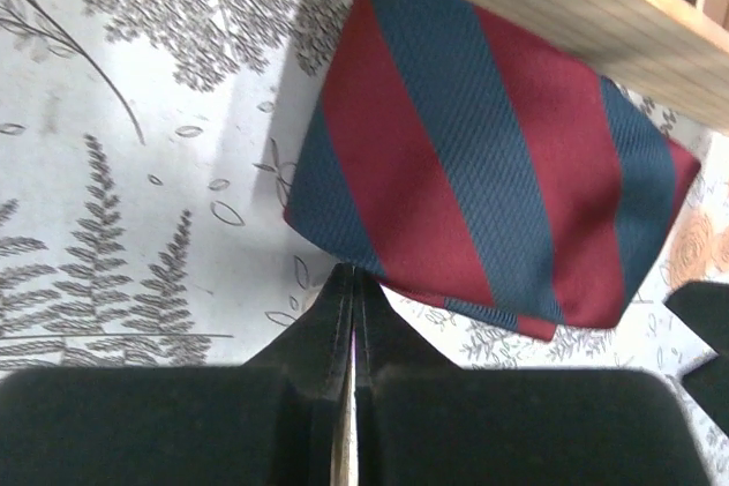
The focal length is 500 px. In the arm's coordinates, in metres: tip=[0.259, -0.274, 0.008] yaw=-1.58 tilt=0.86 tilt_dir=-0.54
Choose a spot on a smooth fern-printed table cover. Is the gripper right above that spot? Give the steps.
Smooth fern-printed table cover: pixel (100, 61)
Spot straight below the gripper: (356, 276)
Offset right in the image ≈ -0.065 m
Offset up in the image ≈ 0.058 m
Image right, in the arm's axes = (cos(yaw), sin(yaw)) = (cos(-1.58), sin(-1.58)) = (-0.009, -1.000)
Image up, in the arm's axes = (-sin(yaw), cos(yaw)) = (1.000, -0.009)
Move = offset right · image right + offset up · image up = -0.065 · (-0.009, -1.000) + 0.058 · (1.000, -0.009) = (0.059, 0.064) m
Goal = tip + move = (0.259, -0.274) + (0.059, 0.064) = (0.318, -0.210) m
Distance to move = √(0.059² + 0.064²) = 0.087 m
Lined up (within 0.02 m)? 0.087 ≥ 0.02, so no
